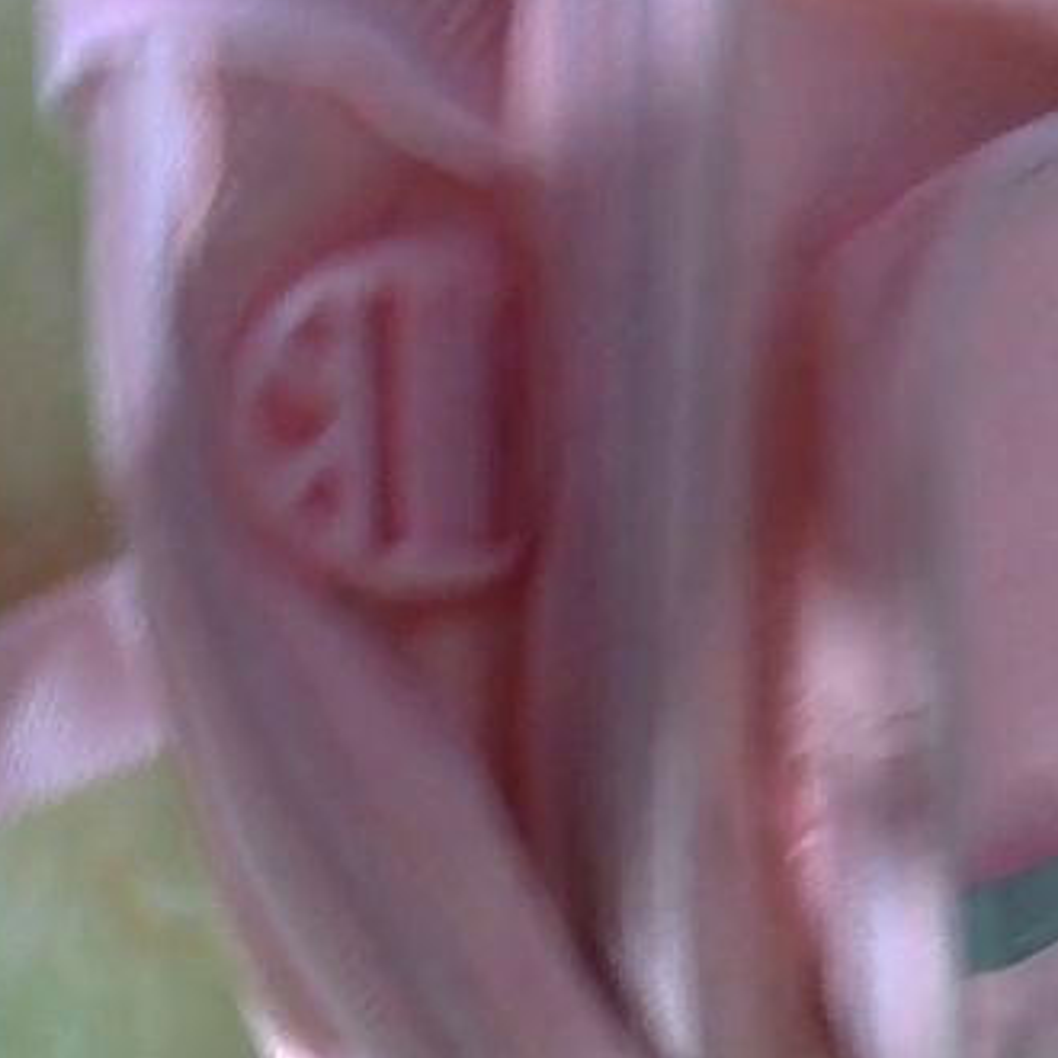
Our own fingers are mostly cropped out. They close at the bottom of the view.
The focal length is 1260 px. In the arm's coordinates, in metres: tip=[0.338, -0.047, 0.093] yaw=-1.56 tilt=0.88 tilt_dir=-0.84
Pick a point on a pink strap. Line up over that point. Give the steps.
Pink strap: at (40, 706)
Where the gripper would land: (297, 990)
Gap right in the image ≈ -0.001 m
Gap up in the image ≈ 0.024 m
Image right, in the arm's axes = (cos(yaw), sin(yaw)) = (cos(-1.56), sin(-1.56)) = (0.011, -1.000)
Image up, in the arm's axes = (-sin(yaw), cos(yaw)) = (1.000, 0.011)
Move = gap right · image right + gap up · image up = -0.001 · (0.011, -1.000) + 0.024 · (1.000, 0.011) = (0.024, 0.001) m
New position = tip + move = (0.338, -0.047) + (0.024, 0.001) = (0.362, -0.046) m
Length of the move = √(0.024² + 0.001²) = 0.024 m
Lined up to begin with (within 0.02 m)? 0.024 ≥ 0.02, so no
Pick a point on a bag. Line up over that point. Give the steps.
Bag: at (787, 418)
Where the gripper would land: (297, 990)
Gap right in the image ≈ 0.054 m
Gap up in the image ≈ 0.056 m
Image right, in the arm's axes = (cos(yaw), sin(yaw)) = (cos(-1.56), sin(-1.56)) = (0.011, -1.000)
Image up, in the arm's axes = (-sin(yaw), cos(yaw)) = (1.000, 0.011)
Move = gap right · image right + gap up · image up = 0.054 · (0.011, -1.000) + 0.056 · (1.000, 0.011) = (0.057, -0.053) m
New position = tip + move = (0.338, -0.047) + (0.057, -0.053) = (0.395, -0.100) m
Length of the move = √(0.057² + (-0.053)²) = 0.078 m
Lined up to begin with (within 0.02 m)? 0.078 ≥ 0.02, so no
